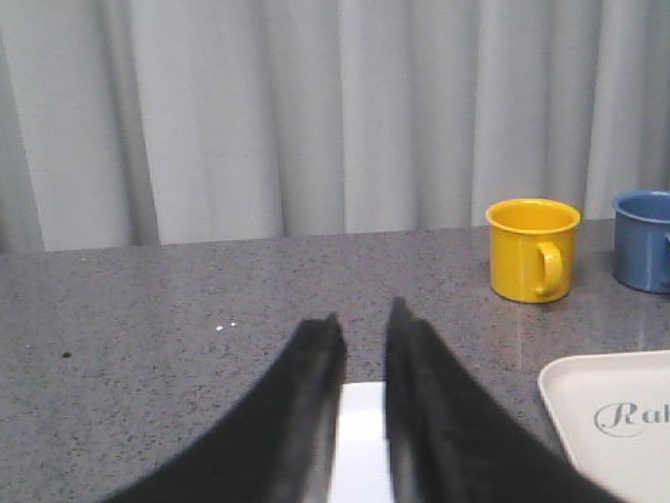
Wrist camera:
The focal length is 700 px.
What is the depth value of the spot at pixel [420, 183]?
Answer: 75.5 cm, roughly.
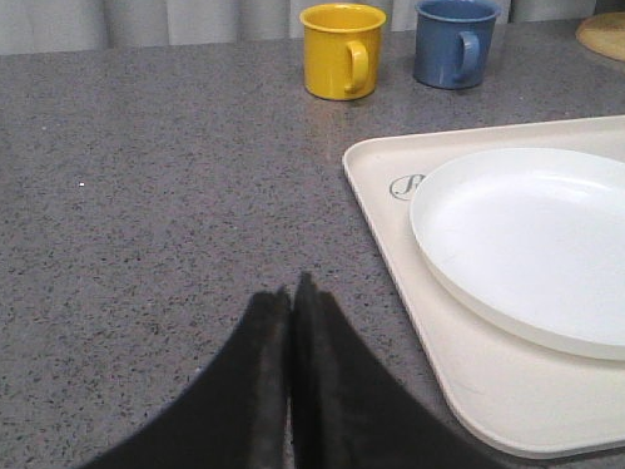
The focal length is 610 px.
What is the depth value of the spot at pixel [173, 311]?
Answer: 34.0 cm, roughly.
